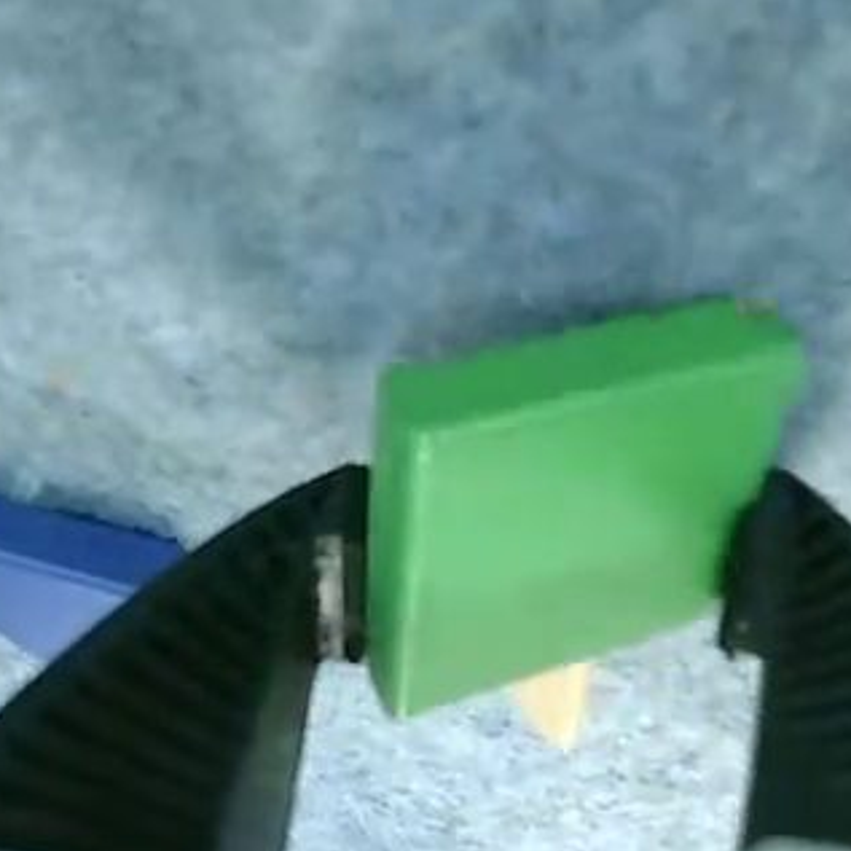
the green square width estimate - 4 centimeters
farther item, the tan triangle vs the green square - the tan triangle
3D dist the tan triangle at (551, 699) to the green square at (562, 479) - 7 centimeters
